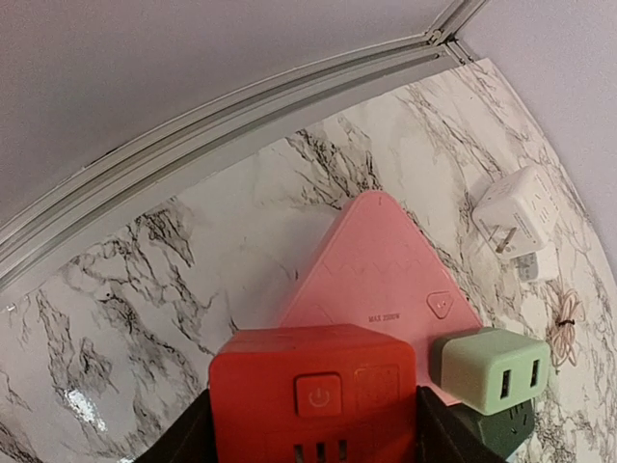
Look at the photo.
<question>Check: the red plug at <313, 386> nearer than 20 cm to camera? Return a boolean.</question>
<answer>true</answer>
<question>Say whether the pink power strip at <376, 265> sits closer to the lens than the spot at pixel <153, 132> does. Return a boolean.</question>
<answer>true</answer>
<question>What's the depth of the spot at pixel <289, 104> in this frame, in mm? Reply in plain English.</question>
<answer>Measured from the camera, the spot at pixel <289, 104> is 255 mm away.</answer>
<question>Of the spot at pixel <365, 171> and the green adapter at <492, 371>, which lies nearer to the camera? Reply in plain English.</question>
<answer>Comparing the spot at pixel <365, 171> with the green adapter at <492, 371>, the nearer to the camera is the green adapter at <492, 371>.</answer>
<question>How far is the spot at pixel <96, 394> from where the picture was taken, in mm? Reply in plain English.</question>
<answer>The distance between the lens and the spot at pixel <96, 394> is 144 mm.</answer>
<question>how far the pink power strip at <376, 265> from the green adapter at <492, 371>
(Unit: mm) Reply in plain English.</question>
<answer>The actual distance between the pink power strip at <376, 265> and the green adapter at <492, 371> is close to 69 mm.</answer>
